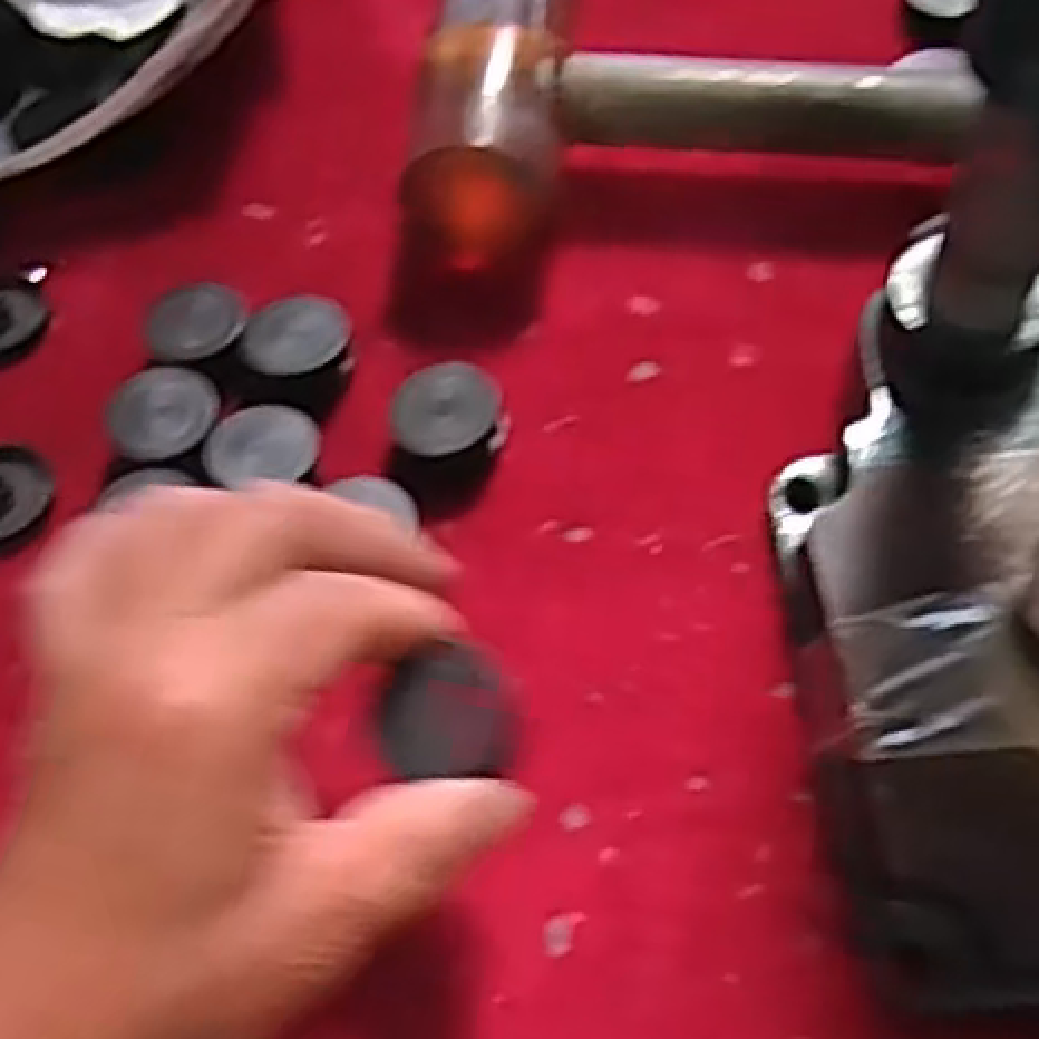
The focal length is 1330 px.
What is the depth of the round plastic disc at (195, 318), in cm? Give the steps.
Opposite edges: (144, 323), (245, 323)
Physical size ≈ 3.2 cm
Size in the image = 245 - 144 = 101 px
Depth = focal length * physical size / size in the image = 1330 * 3.2 / 101 = 42.1 cm
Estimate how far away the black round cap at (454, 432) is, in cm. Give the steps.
Opposite edges: (447, 361), (447, 486)
Physical size ≈ 3.8 cm
Size in the image = 486 - 361 = 125 px
Depth = focal length * physical size / size in the image = 1330 * 3.8 / 125 = 40.4 cm
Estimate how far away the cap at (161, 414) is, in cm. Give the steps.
Opposite edges: (104, 414), (220, 414)
Physical size ≈ 3.6 cm
Size in the image = 220 - 104 = 116 px
Depth = focal length * physical size / size in the image = 1330 * 3.6 / 116 = 41.3 cm
